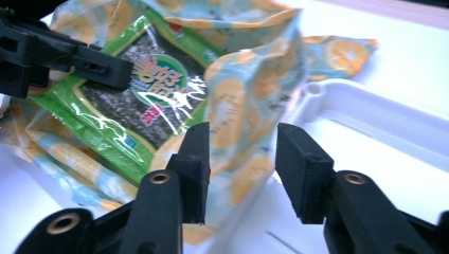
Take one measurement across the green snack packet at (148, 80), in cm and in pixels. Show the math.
Real span ≈ 12.8 cm
Endpoints: (84, 141), (197, 35)
Span in the image = √((197 - 84)² + (141 - 35)²) = 155 px
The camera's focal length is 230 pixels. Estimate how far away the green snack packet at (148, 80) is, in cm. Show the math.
Depth = focal length × real span / span in the image = 230 × 12.8 / 155 = 19.0 cm
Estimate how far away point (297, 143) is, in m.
0.082
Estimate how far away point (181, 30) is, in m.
0.206
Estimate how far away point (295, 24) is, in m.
0.178
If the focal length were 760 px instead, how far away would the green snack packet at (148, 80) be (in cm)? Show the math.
Depth = focal length × real span / span in the image = 760 × 12.8 / 155 = 62.8 cm
